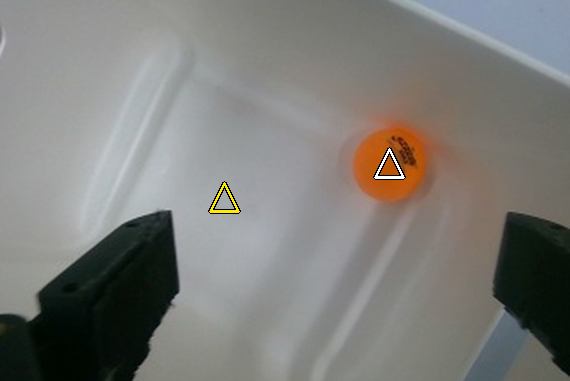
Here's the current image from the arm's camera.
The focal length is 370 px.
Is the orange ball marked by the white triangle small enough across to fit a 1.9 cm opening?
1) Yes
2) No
2) No
